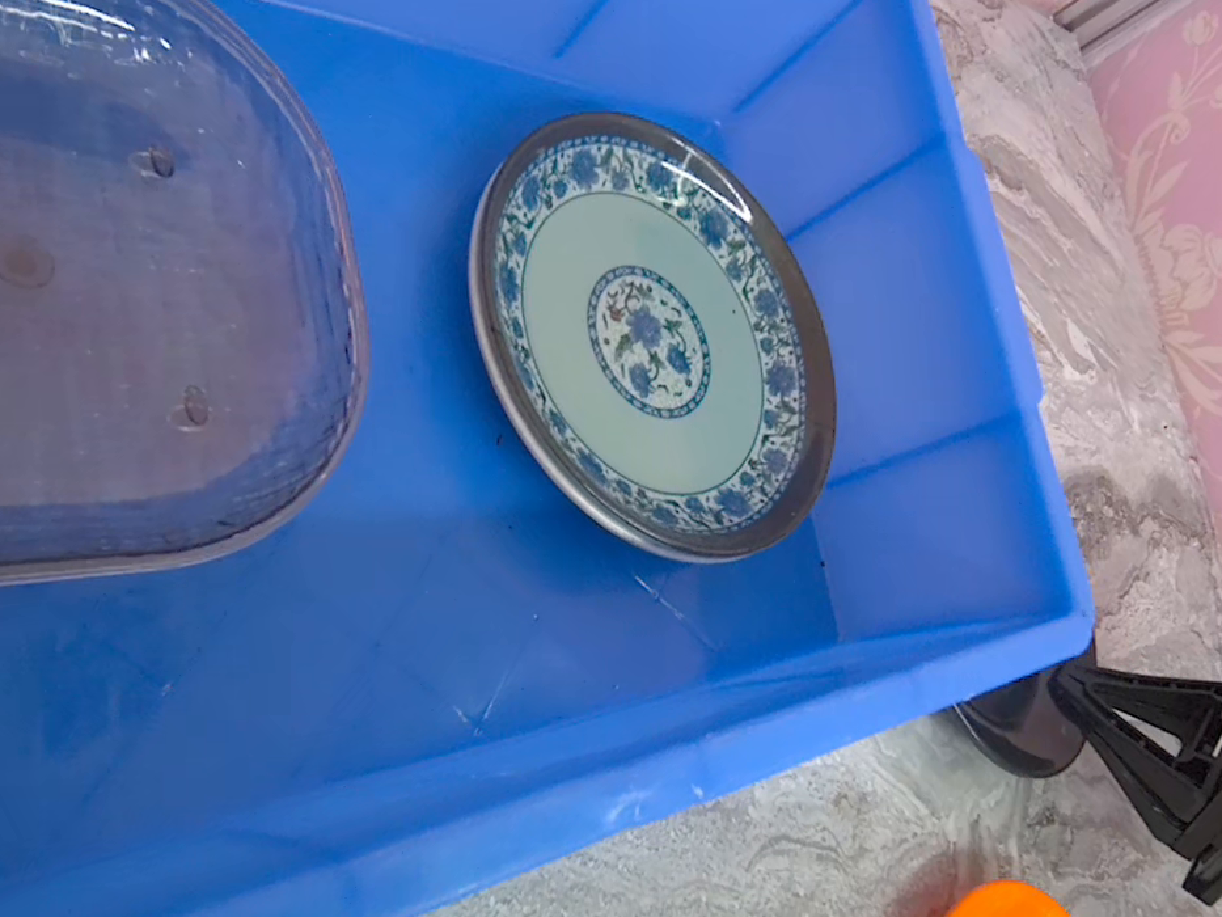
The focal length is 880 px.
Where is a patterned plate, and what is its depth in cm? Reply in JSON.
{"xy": [639, 294], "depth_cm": 31.3}
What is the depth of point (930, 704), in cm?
22.7
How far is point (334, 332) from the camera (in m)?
0.228
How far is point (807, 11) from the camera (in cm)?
32.5
